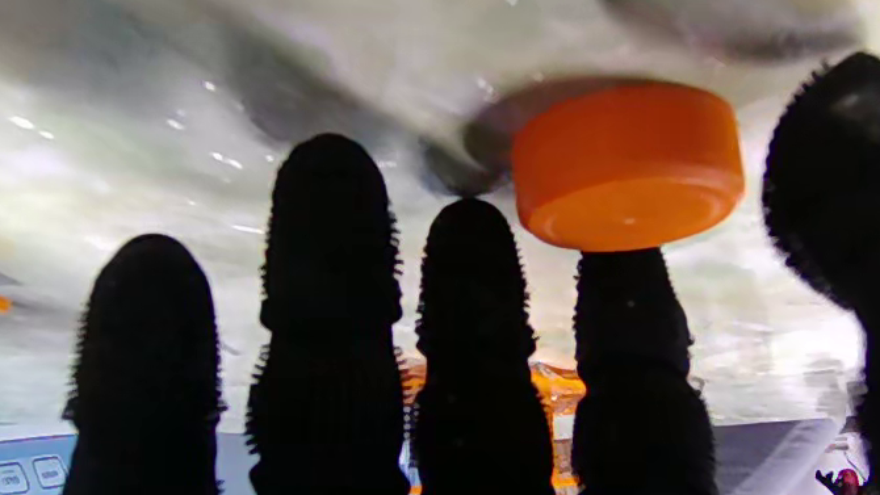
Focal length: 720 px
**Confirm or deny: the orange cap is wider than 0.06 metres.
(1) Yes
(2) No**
2

